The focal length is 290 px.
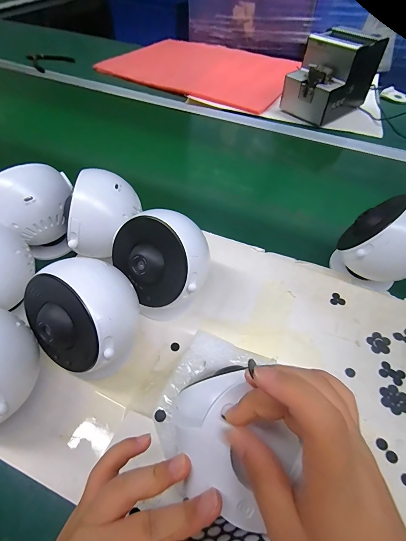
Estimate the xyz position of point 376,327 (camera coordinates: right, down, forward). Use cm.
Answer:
(21.5, 7.0, 35.8)

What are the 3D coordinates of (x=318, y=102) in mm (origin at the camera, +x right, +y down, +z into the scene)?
(259, -376, 649)

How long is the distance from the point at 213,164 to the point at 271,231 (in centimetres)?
40.2

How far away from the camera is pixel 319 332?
13.97 inches

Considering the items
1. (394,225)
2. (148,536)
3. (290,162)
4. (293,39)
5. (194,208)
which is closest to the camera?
(148,536)

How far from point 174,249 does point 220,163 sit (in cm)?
110.2

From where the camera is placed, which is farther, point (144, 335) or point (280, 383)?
point (144, 335)

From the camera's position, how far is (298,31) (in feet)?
2.946

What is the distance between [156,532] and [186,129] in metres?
1.318

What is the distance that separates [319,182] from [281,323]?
39.08 inches

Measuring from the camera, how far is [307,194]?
122.1cm

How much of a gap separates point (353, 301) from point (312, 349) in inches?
3.74

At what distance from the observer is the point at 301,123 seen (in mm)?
703

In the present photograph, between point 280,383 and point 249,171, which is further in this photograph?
point 249,171

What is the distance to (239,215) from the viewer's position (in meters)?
1.366

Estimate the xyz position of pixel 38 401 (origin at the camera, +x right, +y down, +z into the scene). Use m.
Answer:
(-0.164, 0.131, 0.290)

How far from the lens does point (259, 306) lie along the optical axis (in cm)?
37.2

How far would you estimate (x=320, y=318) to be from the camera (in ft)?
1.201

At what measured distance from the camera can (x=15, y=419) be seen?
0.915 ft

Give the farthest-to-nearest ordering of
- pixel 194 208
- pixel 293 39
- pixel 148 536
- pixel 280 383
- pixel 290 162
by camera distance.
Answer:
pixel 194 208
pixel 290 162
pixel 293 39
pixel 148 536
pixel 280 383

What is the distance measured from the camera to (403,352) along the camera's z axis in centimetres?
33.9

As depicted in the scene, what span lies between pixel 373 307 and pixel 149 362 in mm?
290
